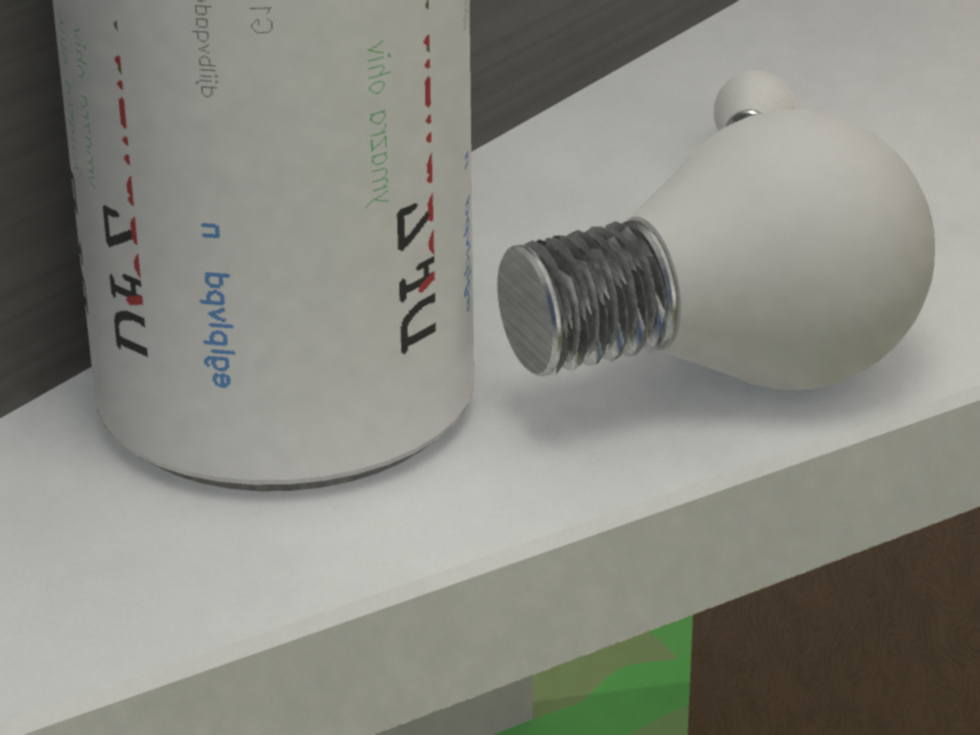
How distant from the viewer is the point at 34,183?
1.433 ft

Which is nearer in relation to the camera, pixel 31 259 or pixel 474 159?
pixel 31 259

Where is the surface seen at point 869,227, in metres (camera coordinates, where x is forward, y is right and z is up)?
(0.423, 0.070, 0.026)

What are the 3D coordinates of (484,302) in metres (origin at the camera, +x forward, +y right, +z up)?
(0.488, -0.001, 0.014)

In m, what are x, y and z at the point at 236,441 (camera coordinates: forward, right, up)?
(0.414, -0.046, -0.013)

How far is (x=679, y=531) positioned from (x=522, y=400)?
0.151 feet

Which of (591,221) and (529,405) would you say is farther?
(591,221)

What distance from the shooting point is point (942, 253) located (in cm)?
50.7

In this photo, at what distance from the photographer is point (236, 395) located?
40.9cm

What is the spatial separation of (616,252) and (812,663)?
93.3 centimetres

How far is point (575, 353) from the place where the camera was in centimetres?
42.4

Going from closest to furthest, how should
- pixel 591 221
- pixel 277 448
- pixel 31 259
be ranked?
1. pixel 277 448
2. pixel 31 259
3. pixel 591 221

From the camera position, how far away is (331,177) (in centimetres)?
39.1

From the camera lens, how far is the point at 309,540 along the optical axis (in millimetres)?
409

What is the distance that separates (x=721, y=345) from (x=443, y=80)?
0.075 m

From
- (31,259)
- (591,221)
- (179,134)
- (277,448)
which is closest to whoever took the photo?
(179,134)

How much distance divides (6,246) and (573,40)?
7.63 inches

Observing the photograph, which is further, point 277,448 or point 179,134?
point 277,448

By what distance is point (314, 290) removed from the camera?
400mm

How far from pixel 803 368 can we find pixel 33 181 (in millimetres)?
151

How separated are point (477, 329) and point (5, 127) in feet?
0.354

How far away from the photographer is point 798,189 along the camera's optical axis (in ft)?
1.385

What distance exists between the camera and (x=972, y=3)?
0.643 meters
